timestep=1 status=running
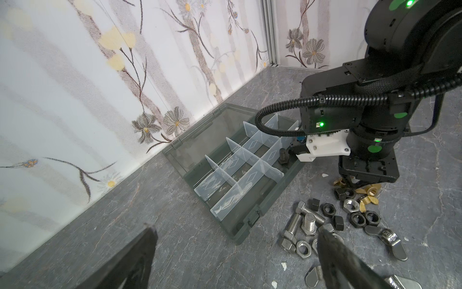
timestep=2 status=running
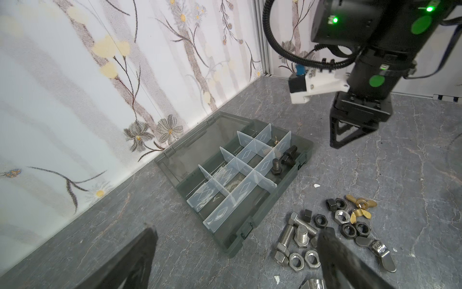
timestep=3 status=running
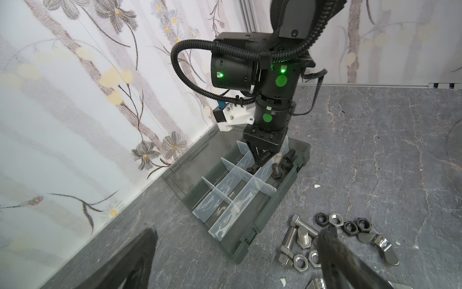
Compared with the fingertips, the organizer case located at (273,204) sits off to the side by 3.2 inches to the right.
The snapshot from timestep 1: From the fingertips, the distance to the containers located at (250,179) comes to 10.6 inches.
